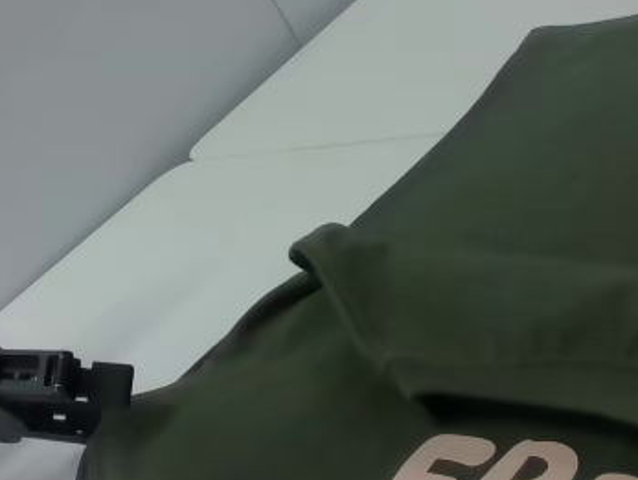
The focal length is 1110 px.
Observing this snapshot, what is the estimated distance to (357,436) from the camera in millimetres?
454

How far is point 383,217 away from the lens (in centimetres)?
62.1

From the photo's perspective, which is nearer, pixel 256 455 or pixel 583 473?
pixel 583 473

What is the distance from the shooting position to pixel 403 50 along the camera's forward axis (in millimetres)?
863

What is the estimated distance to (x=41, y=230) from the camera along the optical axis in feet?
2.946

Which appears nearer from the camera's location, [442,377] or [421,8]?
[442,377]

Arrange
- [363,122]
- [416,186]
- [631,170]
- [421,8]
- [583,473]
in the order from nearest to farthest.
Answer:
1. [583,473]
2. [631,170]
3. [416,186]
4. [363,122]
5. [421,8]

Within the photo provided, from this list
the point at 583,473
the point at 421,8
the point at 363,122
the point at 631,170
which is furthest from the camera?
the point at 421,8

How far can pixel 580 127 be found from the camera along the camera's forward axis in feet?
1.909

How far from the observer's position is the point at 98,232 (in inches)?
35.84

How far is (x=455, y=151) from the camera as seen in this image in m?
0.643

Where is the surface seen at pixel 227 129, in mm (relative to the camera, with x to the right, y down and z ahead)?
(-79, -95, 954)

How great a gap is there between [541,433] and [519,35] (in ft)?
1.333

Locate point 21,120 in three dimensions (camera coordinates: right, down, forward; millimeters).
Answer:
(-241, -97, 885)

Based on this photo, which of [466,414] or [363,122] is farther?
[363,122]

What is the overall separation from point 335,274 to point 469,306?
10.5cm

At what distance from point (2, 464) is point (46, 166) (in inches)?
13.10

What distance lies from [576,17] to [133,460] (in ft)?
1.317

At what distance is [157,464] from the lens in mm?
503

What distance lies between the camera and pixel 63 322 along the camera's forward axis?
2.531ft

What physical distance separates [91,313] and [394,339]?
0.319 metres

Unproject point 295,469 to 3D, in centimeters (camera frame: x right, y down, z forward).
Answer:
(-1.0, 9.3, 45.5)

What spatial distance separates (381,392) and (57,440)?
0.184 m
